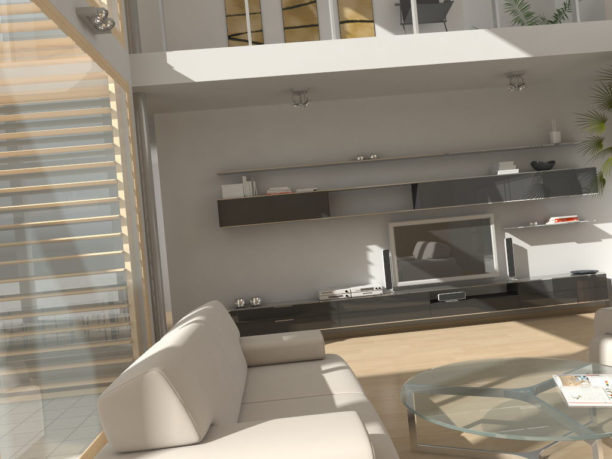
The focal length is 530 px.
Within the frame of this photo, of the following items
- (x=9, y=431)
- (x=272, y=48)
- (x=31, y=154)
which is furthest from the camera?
(x=272, y=48)

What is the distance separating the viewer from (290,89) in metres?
5.45

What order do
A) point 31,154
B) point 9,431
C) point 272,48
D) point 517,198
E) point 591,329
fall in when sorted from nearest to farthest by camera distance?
point 9,431 < point 31,154 < point 272,48 < point 591,329 < point 517,198

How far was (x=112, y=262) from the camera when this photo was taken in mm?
3812

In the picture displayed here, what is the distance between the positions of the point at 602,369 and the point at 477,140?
385 cm

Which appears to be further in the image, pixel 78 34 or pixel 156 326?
pixel 156 326

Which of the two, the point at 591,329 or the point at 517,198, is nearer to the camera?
the point at 591,329

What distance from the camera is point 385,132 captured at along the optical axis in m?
6.11

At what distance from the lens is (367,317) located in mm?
5779

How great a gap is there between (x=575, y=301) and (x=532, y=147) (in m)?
1.80

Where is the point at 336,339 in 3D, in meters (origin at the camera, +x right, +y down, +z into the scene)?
(0.34, 1.23, 5.92)

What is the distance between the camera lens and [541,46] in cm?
510

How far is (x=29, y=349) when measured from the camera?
8.08ft

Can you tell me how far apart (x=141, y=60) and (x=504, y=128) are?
4.08 m

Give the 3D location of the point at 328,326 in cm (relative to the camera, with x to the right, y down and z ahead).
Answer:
(24, 105, 575)

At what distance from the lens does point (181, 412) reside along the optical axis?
1703 mm

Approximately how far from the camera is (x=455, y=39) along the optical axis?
5.05 m

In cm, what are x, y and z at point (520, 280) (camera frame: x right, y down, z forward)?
(240, 57, 593)

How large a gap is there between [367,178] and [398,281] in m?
1.22

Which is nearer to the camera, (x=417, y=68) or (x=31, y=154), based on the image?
(x=31, y=154)

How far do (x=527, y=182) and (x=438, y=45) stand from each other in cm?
193

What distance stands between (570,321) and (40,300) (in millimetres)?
5243

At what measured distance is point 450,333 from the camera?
223 inches
